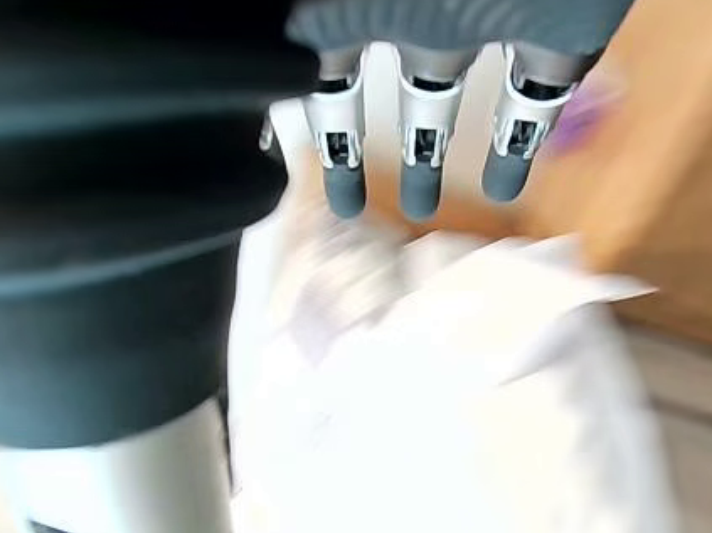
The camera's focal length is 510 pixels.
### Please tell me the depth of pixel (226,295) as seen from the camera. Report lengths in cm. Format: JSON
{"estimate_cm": 7.3}

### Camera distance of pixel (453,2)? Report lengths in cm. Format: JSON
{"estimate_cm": 7.5}

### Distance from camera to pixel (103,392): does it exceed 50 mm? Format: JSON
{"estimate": true}

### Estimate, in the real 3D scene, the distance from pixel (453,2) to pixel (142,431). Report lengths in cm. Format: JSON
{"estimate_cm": 7.4}

